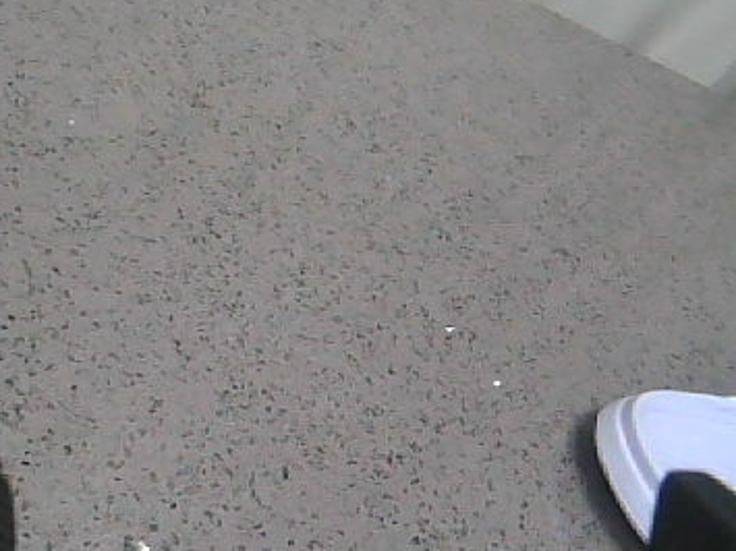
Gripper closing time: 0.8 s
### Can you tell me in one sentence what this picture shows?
A speckled grey surface fills most of the view, with the rounded tip of what looks like a white shoe at the lower right and dark shapes at the bottom edges.

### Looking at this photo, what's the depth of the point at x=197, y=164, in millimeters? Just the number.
385

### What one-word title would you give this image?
Speckles

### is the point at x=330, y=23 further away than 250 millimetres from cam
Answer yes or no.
Yes.

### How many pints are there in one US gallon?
8 pints

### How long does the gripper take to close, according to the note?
0.8 seconds

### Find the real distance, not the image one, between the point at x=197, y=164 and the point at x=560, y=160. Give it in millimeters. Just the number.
235

